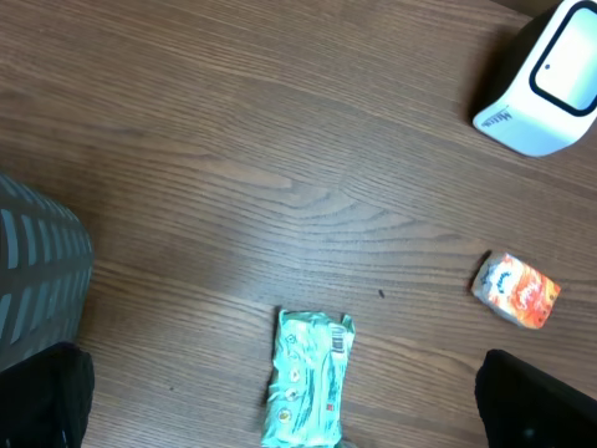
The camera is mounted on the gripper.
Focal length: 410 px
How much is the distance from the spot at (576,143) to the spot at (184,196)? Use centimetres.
About 43.3 cm
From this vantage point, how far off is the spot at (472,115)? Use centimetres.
About 43.8 cm
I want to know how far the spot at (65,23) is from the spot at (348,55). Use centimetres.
About 27.2 cm
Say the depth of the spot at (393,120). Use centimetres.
About 42.1 cm
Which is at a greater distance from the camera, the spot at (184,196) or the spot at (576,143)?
The spot at (576,143)
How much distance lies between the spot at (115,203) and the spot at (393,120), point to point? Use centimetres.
About 28.6 cm
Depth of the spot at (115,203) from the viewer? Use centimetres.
About 36.4 cm
